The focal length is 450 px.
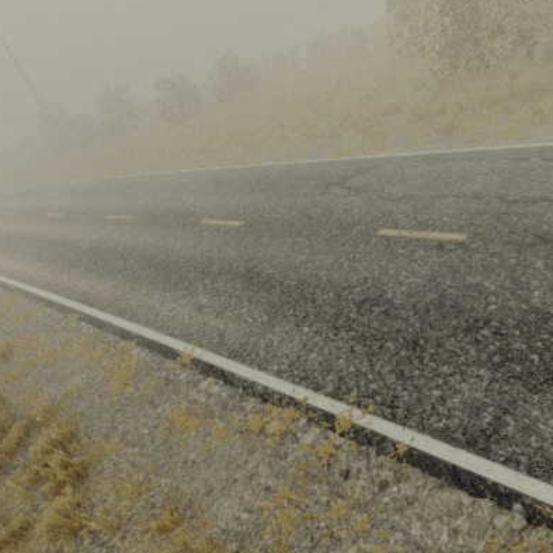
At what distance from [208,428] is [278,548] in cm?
238

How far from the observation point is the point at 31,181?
110 ft

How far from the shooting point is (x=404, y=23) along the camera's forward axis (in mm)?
17851

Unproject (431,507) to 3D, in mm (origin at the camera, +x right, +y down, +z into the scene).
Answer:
(1553, 2288, 4273)

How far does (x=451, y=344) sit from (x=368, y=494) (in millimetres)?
2098

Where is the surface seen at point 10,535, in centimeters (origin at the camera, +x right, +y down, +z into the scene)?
(-346, 343, 637)

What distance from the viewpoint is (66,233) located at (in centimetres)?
1721

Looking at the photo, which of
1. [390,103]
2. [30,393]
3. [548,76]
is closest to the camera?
[30,393]

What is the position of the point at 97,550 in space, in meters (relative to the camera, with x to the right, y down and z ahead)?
(-2.11, 3.31, 5.67)

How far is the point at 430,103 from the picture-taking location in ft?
42.7

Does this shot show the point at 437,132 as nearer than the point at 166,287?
No

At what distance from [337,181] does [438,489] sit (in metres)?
8.31

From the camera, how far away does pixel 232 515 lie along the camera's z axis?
5223 millimetres

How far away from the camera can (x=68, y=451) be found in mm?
7353

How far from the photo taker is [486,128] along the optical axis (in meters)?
11.0

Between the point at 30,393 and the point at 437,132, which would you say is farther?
the point at 437,132

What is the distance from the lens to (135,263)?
12222 millimetres

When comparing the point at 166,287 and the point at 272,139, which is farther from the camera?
the point at 272,139

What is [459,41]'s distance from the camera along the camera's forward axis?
42.0ft

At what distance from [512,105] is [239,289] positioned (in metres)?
8.94

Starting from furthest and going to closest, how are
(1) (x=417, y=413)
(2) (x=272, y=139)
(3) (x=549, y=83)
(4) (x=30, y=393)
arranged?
1. (2) (x=272, y=139)
2. (3) (x=549, y=83)
3. (4) (x=30, y=393)
4. (1) (x=417, y=413)
